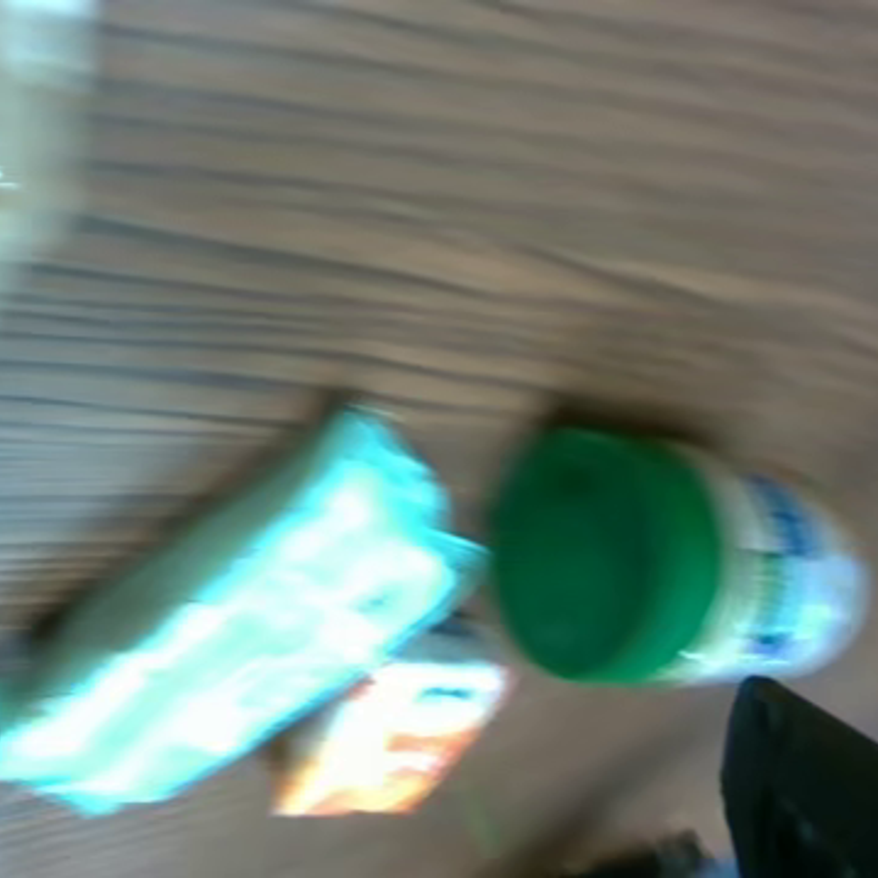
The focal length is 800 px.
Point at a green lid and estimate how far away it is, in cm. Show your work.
Pixel: (606, 547)
Edge pixels: (606, 435), (606, 681)
Apparent size = 681 - 435 = 246 px
True size: about 6.5 cm
Depth = focal length * true size / apparent size = 800 * 6.5 / 246 = 21.1 cm
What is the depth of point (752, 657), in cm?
20.8
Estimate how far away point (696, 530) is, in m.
0.194
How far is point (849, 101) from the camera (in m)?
0.198
